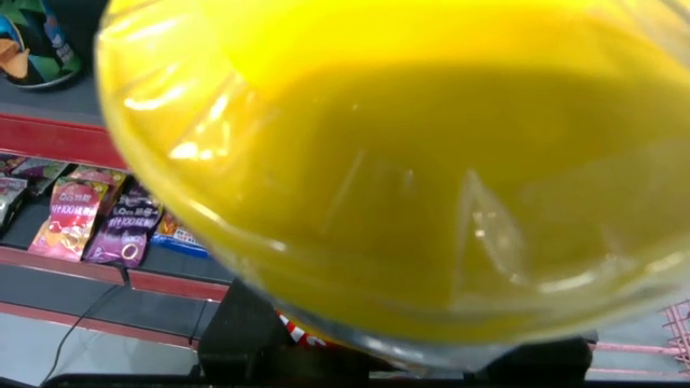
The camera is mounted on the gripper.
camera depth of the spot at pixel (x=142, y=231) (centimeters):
71
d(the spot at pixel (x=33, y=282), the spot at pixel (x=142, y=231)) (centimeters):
66
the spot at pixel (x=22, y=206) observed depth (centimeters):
76
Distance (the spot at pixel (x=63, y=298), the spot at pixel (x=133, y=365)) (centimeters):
29
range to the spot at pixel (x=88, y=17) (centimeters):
33
